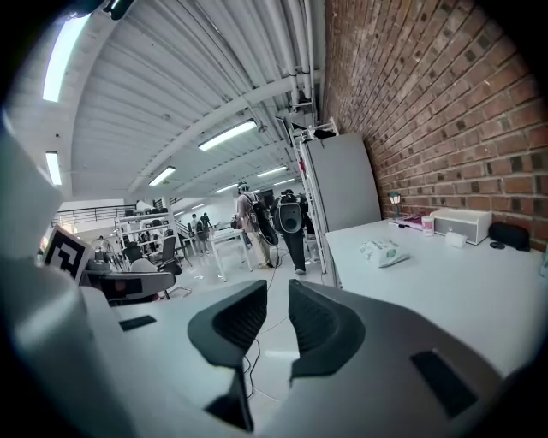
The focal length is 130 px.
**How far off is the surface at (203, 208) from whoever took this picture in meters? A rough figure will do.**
Roughly 3.9 m

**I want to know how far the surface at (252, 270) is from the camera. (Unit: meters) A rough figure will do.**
Roughly 2.2 m

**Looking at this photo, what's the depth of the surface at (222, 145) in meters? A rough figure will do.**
Roughly 2.8 m

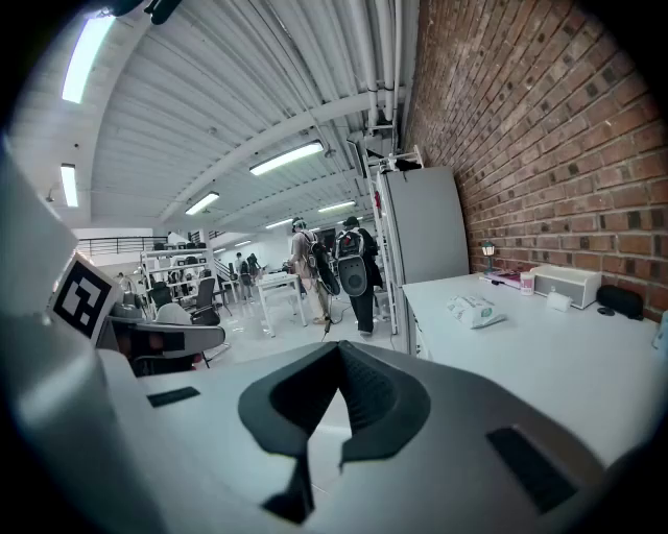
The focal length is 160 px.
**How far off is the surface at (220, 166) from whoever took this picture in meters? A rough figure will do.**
Roughly 2.0 m

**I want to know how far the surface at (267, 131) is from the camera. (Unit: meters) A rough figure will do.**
Roughly 1.7 m

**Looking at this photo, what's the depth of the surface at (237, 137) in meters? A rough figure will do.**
Roughly 1.7 m

